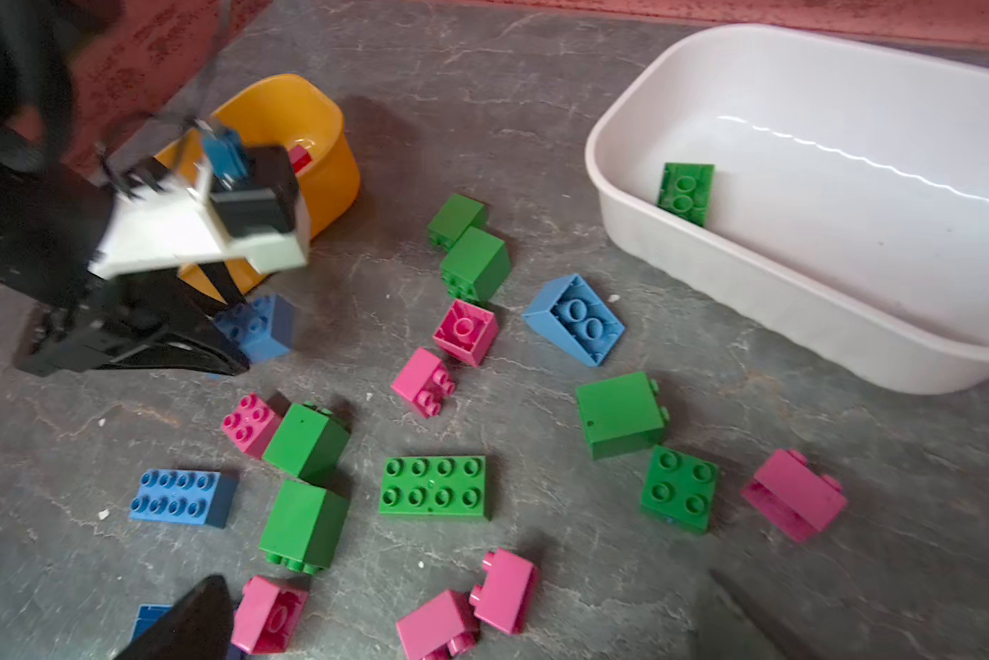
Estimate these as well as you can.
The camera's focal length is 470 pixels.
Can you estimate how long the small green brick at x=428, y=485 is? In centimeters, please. 6.0 cm
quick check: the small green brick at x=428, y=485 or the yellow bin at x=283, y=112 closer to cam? The small green brick
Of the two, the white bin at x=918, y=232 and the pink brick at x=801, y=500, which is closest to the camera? The pink brick
